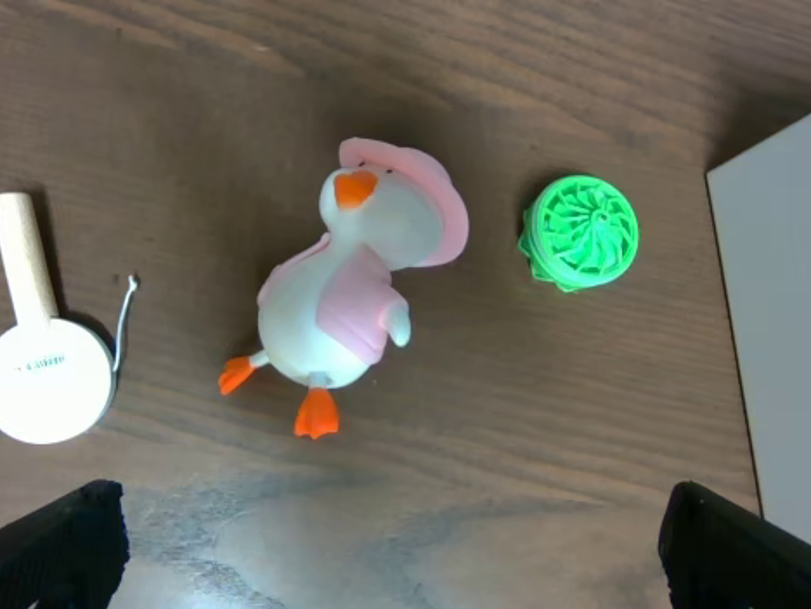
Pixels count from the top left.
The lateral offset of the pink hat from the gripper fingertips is 1.0 cm left.
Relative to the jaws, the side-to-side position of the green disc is 8.8 cm right.
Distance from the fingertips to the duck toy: 11.9 cm.
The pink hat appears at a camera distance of 22.9 cm.
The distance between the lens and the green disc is 25.4 cm.
